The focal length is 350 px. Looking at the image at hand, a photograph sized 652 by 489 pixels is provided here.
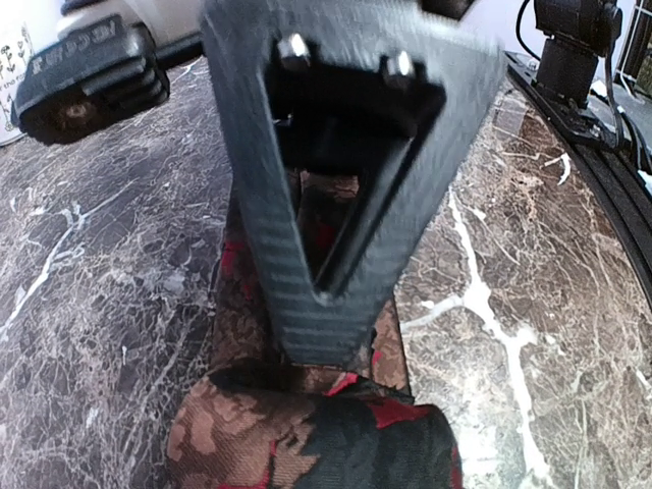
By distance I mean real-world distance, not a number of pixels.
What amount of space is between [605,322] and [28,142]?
48.2cm

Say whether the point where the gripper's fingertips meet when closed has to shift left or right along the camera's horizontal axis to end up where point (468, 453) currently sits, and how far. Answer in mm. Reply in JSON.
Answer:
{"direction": "right", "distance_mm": 48}

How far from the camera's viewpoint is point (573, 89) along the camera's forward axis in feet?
0.875

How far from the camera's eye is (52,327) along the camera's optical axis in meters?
0.127

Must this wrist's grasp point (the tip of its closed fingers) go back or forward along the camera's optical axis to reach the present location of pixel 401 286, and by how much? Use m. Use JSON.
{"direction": "forward", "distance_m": 0.052}

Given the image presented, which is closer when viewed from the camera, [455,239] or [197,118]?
[455,239]

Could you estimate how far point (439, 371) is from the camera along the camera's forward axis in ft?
0.386

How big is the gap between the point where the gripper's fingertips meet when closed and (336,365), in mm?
34

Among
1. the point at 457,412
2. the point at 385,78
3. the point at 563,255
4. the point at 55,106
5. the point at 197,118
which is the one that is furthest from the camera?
the point at 197,118

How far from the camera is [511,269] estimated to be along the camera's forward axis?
0.149 metres

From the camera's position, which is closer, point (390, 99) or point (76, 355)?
point (390, 99)

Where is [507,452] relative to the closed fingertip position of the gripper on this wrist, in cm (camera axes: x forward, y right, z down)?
(0.1, 6.3, 1.7)

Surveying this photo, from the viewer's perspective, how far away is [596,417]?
0.096 metres

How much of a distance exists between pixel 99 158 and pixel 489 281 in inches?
10.59

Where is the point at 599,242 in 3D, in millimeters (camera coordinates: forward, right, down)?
(160, 167, -2)

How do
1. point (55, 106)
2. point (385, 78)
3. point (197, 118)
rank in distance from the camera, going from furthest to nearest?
point (197, 118), point (55, 106), point (385, 78)

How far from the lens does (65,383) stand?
11.0 centimetres

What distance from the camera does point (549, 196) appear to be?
188 millimetres

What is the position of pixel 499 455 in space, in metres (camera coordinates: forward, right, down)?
(0.093, 0.062, 0.072)

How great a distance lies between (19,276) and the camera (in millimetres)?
147

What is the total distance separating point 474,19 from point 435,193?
572 mm

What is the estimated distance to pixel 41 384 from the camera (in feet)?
0.353

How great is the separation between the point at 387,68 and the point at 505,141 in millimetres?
221

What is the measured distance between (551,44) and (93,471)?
0.465m

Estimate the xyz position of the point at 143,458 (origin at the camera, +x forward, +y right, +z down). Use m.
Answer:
(0.094, -0.059, 0.073)

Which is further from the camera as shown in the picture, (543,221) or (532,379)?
(543,221)

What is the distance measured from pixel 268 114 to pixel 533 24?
623 millimetres
